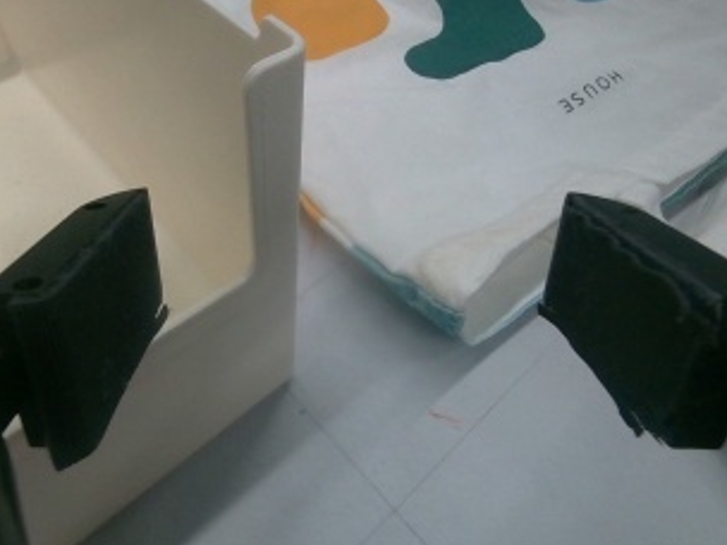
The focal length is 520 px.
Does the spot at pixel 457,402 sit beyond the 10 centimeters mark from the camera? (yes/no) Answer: yes
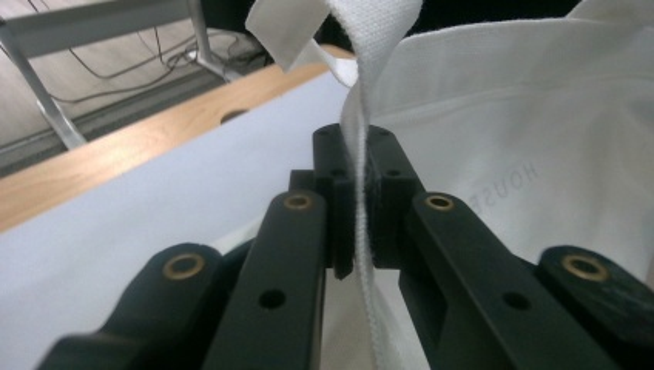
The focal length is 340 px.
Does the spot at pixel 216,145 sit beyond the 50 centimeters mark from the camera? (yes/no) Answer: no
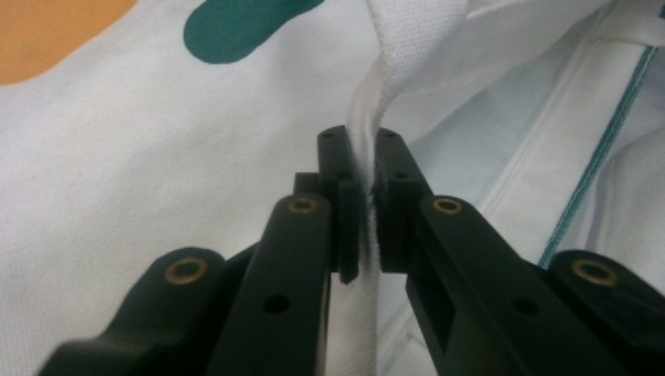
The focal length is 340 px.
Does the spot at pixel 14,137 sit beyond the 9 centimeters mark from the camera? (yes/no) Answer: yes
